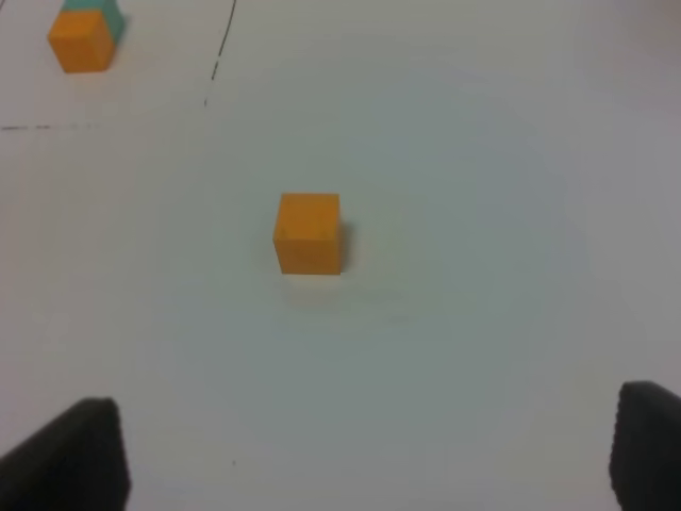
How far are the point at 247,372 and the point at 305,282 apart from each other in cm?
7.5

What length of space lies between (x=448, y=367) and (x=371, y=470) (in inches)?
3.06

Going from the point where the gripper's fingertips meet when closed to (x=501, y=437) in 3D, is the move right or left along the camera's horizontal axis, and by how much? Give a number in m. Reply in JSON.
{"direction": "right", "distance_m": 0.086}

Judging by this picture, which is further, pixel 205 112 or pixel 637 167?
pixel 205 112

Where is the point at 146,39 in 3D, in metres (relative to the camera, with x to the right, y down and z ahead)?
(-0.188, -0.216, 0.635)

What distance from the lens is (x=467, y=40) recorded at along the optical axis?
1.955 feet

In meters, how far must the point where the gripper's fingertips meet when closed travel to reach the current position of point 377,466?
0.25

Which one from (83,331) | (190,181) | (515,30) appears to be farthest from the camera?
(515,30)

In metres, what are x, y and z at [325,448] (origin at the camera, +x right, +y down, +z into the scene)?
(-0.007, 0.106, 0.362)

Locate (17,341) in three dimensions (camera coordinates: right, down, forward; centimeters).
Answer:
(-20.9, 5.3, 42.3)

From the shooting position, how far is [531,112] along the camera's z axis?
527 mm

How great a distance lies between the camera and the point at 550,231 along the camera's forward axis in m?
0.45

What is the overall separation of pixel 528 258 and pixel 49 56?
49.3cm

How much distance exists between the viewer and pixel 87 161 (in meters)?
0.53

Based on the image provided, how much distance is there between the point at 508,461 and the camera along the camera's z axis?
1.149ft

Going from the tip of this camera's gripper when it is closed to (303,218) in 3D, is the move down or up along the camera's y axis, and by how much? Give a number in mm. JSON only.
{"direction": "up", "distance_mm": 57}

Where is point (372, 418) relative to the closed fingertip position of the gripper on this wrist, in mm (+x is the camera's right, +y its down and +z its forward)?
(15, 61, 251)

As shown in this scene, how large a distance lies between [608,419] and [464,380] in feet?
0.26

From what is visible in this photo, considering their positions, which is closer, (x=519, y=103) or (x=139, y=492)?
(x=139, y=492)

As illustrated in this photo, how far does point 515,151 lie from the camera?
1.640 ft

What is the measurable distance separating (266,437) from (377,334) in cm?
9.3

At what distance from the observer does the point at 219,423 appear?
376 mm

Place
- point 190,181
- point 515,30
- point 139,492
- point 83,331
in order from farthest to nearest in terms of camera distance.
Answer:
point 515,30
point 190,181
point 83,331
point 139,492

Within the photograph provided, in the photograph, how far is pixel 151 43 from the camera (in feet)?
2.07

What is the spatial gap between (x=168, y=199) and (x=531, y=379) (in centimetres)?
29.4

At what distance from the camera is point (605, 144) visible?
0.50 metres

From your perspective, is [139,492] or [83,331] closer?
[139,492]
